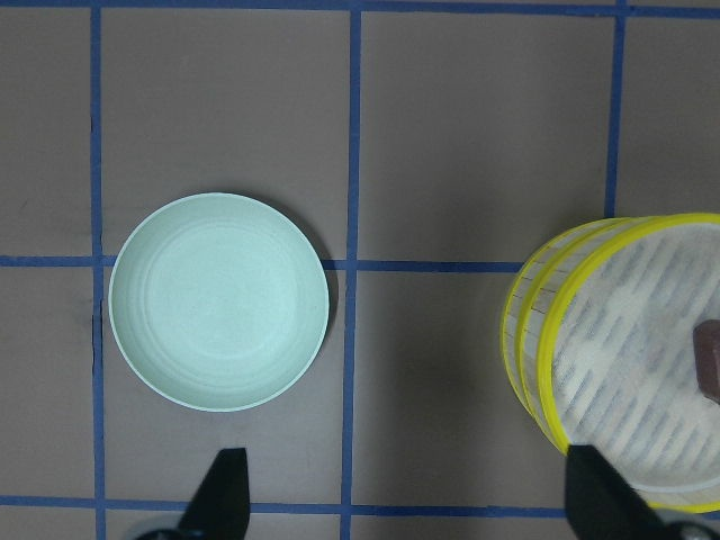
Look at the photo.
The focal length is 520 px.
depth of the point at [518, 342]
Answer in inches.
about 16.9 in
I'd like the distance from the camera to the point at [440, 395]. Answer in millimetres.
about 505 mm
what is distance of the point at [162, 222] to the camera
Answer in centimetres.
about 47.9 cm
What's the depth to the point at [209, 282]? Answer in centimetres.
about 49.7 cm
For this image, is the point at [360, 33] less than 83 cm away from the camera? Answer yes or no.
yes
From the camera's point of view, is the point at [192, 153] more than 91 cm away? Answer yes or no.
no
